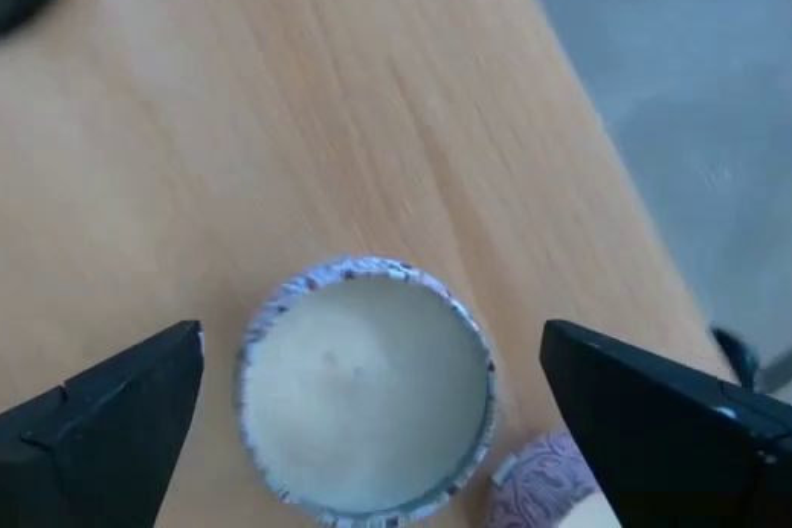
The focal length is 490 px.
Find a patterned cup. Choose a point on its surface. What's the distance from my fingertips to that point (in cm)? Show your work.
Where the fingertips would meet: at (383, 337), depth ≈ 10.9 cm
Patterned cup: at (368, 373), depth ≈ 11.3 cm
Ahead = object depth - fingertip depth = 11.3 - 10.9 = 0.4 cm
Right of the fingertips ≈ -0.3 cm
Down from the fingertips ≈ 0.9 cm
Total distance = √(ahead² + right² + down²) = √(0.4² + (-0.3)² + 0.9²) = 1.0 cm
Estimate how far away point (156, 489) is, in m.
0.08
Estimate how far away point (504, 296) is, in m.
0.15
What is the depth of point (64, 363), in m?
0.14
